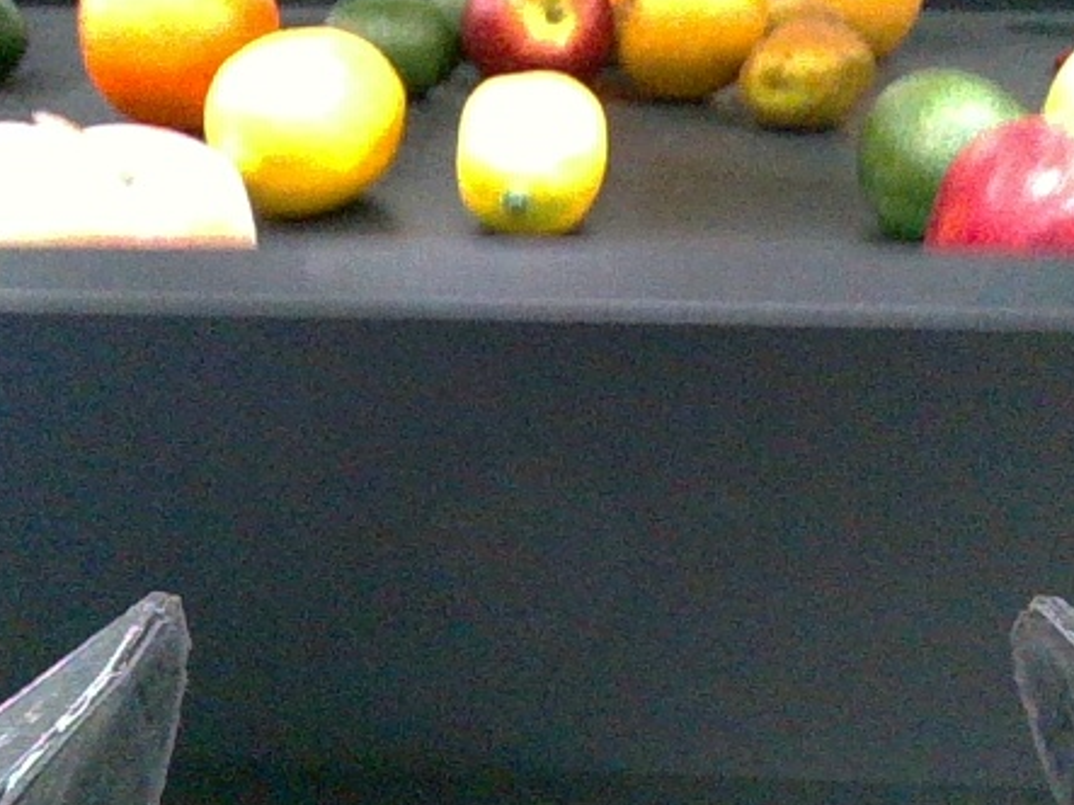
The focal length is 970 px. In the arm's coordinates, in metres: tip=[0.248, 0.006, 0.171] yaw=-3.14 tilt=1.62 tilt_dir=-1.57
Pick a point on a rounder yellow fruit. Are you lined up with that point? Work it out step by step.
Rounder yellow fruit: at (301, 120)
Going straight down, the gripper lands at: (589, 644)
Error right in the picture: about -0.087 m
Error up in the picture: about 0.289 m
Picture right, in the arm's axes = (cos(yaw), sin(yaw)) = (cos(-3.14), sin(-3.14)) = (-1.000, -0.002)
Picture up, in the arm's axes = (-sin(yaw), cos(yaw)) = (0.002, -1.000)
Move = error right * picture right + error up * picture up = -0.087 * (-1.000, -0.002) + 0.289 * (0.002, -1.000) = (0.088, -0.289) m
New position = tip + move = (0.248, 0.006) + (0.088, -0.289) = (0.336, -0.283) m
Distance to move = sqrt(0.088^2 + (-0.289)^2) = 0.302 m
Lined up (within 0.02 m)? 0.302 >= 0.02, so no
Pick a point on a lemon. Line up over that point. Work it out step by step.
Lemon: at (532, 151)
Going straight down, the gripper lands at: (589, 644)
Error right in the picture: about -0.002 m
Error up in the picture: about 0.275 m
Picture right, in the arm's axes = (cos(yaw), sin(yaw)) = (cos(-3.14), sin(-3.14)) = (-1.000, -0.002)
Picture up, in the arm's axes = (-sin(yaw), cos(yaw)) = (0.002, -1.000)
Move = error right * picture right + error up * picture up = -0.002 * (-1.000, -0.002) + 0.275 * (0.002, -1.000) = (0.003, -0.275) m
New position = tip + move = (0.248, 0.006) + (0.003, -0.275) = (0.251, -0.269) m
Distance to move = sqrt(0.003^2 + (-0.275)^2) = 0.275 m
Already lined up (within 0.02 m)? 0.275 >= 0.02, so no
